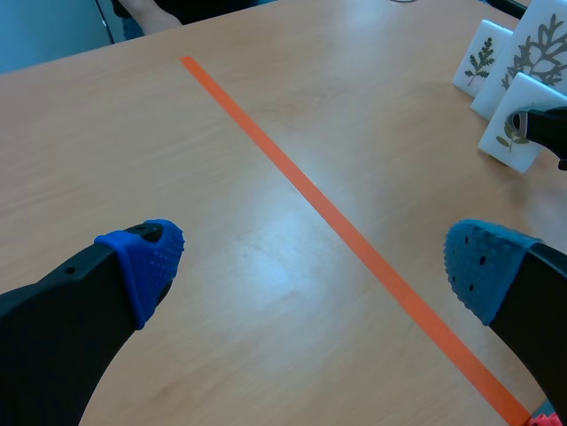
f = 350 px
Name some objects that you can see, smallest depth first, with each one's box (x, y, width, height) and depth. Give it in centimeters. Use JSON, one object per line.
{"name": "orange tape strip", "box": [181, 57, 350, 369], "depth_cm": 27.2}
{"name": "white box with leaf print", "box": [471, 0, 96, 119], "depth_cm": 39.1}
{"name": "white box with leaf print", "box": [478, 73, 89, 100], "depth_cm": 41.5}
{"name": "white box with leaf print", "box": [453, 20, 59, 77], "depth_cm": 44.9}

